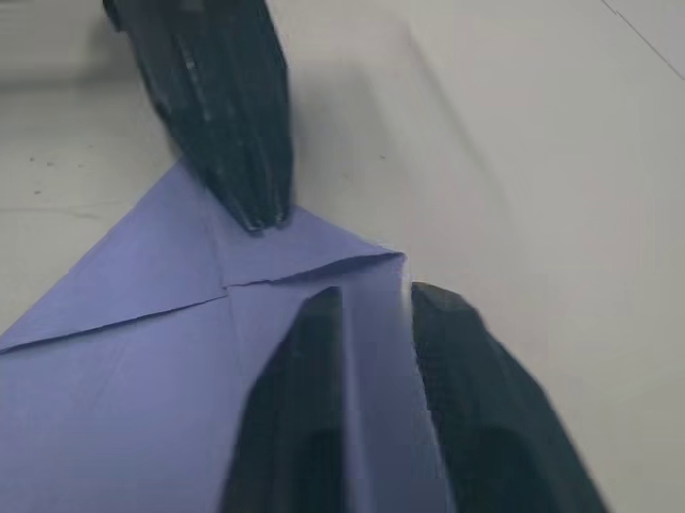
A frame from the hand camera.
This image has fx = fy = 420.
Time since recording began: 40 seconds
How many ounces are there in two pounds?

32 ounces

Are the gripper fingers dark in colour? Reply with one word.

Yes

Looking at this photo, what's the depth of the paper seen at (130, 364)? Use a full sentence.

The paper seen at (130, 364) sits 91 mm from the camera.

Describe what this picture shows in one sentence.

Dark gripper fingers are at a folded bluish-purple sheet lying on a pale surface.

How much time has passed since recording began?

40 seconds

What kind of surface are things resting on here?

Things are resting on a plain, off-white surface with a few small dark specks.

